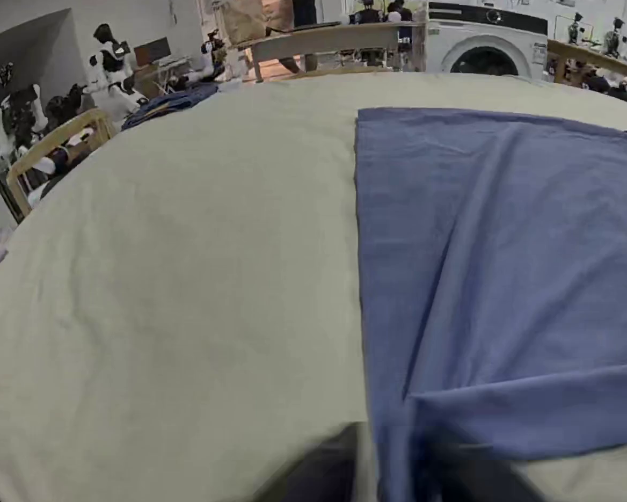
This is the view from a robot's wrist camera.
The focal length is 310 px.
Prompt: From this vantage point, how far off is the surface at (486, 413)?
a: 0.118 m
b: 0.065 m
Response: a: 0.118 m

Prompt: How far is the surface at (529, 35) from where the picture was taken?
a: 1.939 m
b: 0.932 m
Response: b: 0.932 m

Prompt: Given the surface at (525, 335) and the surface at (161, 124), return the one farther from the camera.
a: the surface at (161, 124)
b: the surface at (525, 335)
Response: a: the surface at (161, 124)

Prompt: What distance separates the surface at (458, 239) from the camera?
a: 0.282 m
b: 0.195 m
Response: b: 0.195 m

